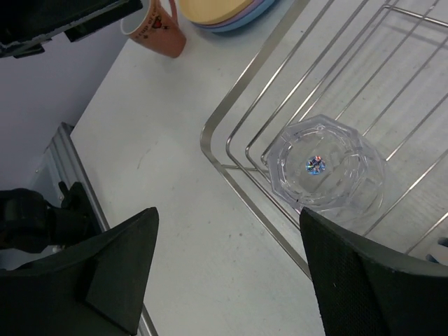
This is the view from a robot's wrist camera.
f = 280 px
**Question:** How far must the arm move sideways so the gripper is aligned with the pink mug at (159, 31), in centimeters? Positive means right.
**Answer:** -10.4

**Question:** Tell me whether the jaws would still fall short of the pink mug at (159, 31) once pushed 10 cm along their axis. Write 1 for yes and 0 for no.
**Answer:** 1

